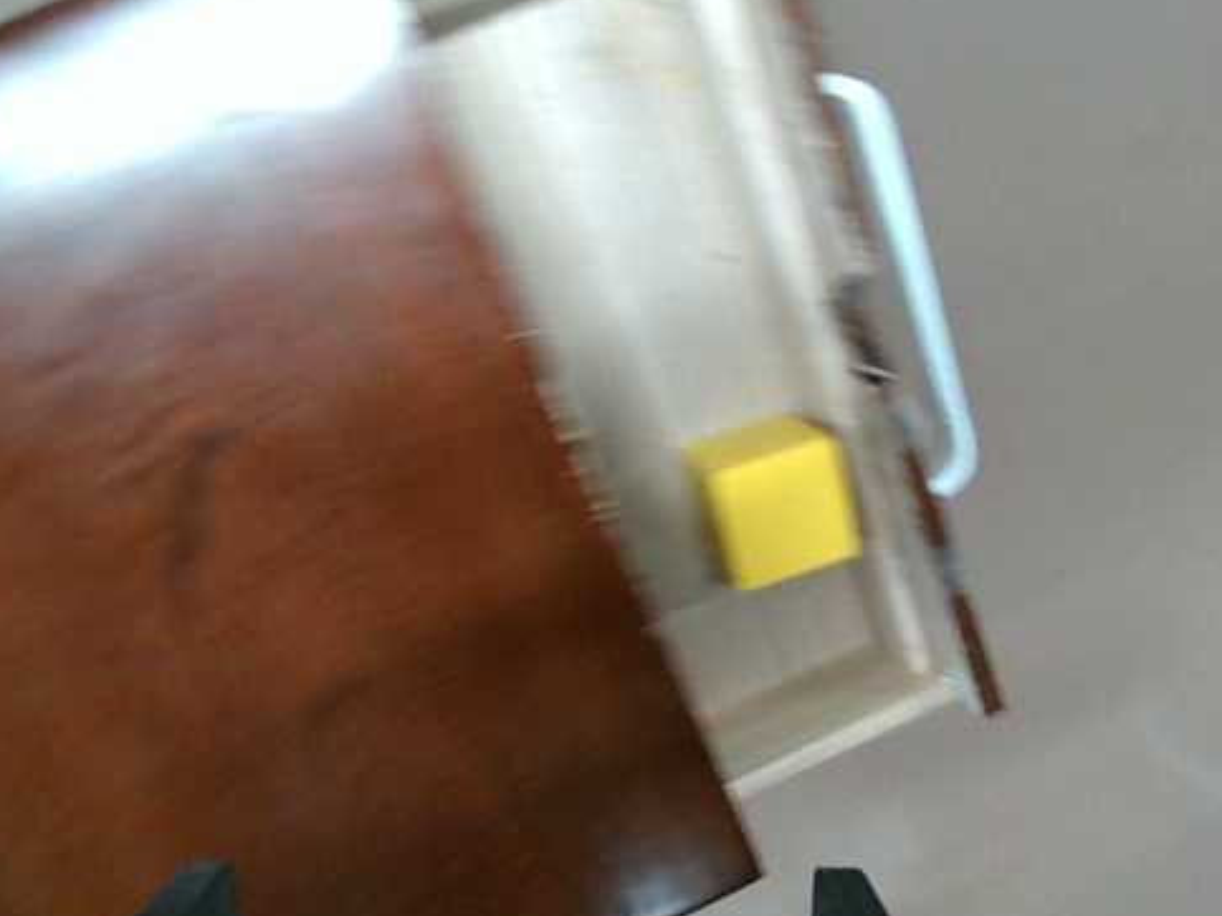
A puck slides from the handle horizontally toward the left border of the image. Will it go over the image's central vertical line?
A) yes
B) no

A)

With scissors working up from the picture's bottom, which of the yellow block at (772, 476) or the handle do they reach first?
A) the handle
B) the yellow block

B)

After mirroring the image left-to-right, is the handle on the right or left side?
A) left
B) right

A)

